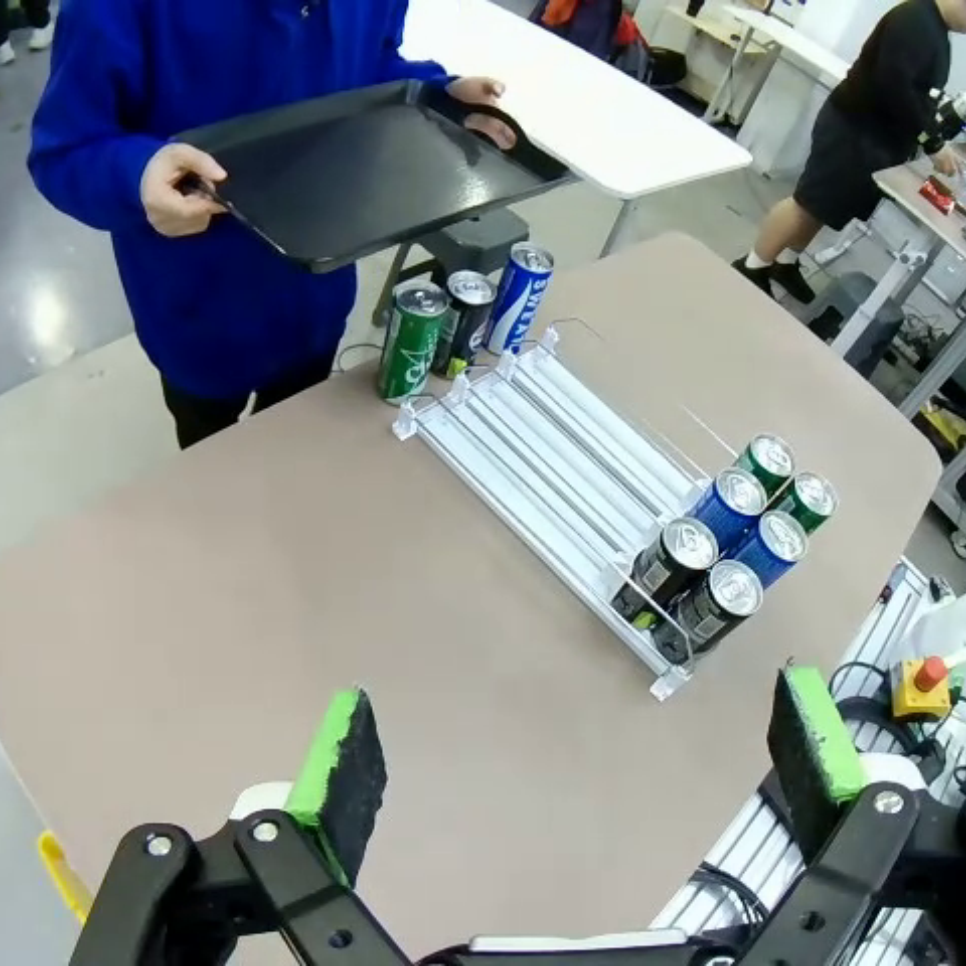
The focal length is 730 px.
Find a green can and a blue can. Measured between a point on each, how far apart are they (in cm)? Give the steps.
Green can: at (421, 302), depth ≈ 67.0 cm
Blue can: at (773, 544), depth ≈ 60.9 cm
Gap across the image ≈ 38.6 cm
Depth gap = 67.0 − 60.9 = 6.1 cm
Distance = √(gap across the image² + depth gap²) = √(38.6² + 6.1²) = 39.1 cm
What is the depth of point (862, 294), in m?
2.583
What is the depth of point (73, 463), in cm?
153.8
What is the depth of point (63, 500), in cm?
148.0
